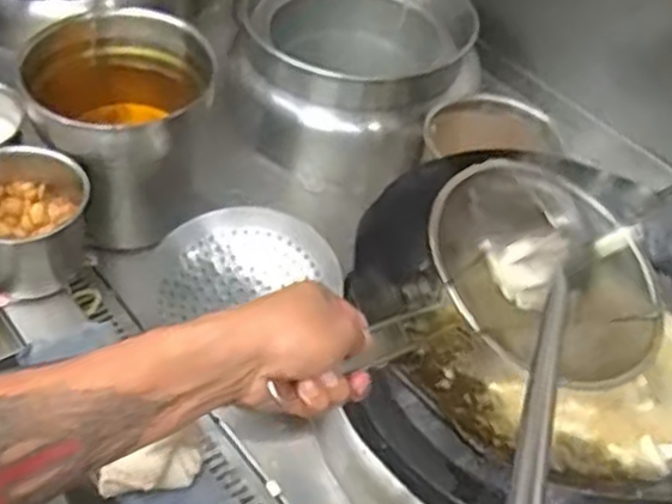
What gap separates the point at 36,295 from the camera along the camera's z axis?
0.91 metres

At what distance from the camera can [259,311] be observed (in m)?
0.47

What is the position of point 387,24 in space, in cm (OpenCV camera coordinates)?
(6.3, -32.8, 133.4)

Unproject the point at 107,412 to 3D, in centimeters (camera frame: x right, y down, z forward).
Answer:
(-12.0, 8.4, 41.6)

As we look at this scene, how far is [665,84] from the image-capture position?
4.256ft

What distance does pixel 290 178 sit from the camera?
49.93 inches

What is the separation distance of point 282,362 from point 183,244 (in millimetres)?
565

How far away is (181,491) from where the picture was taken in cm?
75.9

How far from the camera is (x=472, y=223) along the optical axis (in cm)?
82.1

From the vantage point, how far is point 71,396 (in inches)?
16.03

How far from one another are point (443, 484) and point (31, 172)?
0.58 metres

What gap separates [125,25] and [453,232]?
0.52m

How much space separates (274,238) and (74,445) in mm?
622

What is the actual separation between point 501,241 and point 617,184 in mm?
274

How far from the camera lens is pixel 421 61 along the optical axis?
54.15 inches

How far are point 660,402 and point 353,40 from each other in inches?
28.88

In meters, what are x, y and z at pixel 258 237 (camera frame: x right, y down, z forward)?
(-0.098, -0.015, 1.016)

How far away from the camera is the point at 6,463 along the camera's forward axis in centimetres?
38.4
